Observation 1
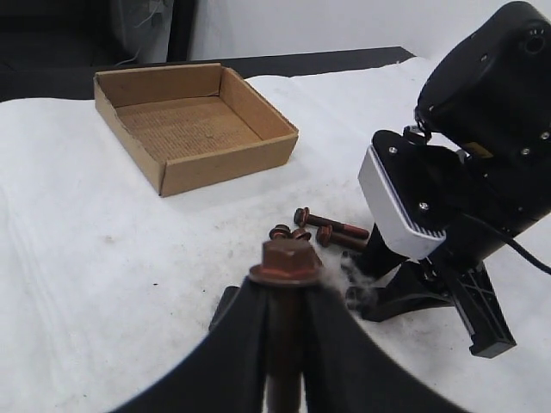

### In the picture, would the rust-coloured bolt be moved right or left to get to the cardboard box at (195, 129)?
Left

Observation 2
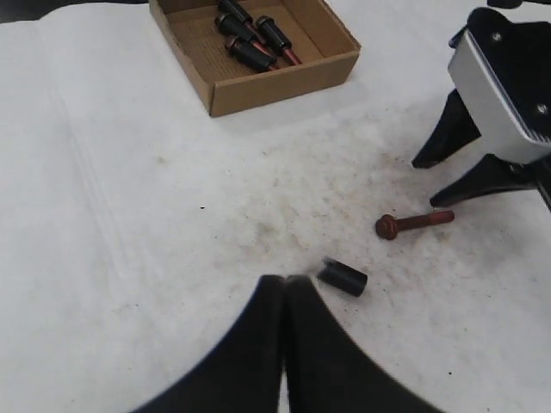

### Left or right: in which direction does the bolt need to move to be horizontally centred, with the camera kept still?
Left

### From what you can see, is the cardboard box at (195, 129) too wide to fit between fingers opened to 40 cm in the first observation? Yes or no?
No

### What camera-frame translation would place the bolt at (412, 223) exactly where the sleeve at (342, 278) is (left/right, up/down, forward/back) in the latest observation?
Left: 6.3 cm; down: 3.6 cm; back: 4.2 cm

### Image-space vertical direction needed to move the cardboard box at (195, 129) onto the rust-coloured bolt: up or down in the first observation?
Down

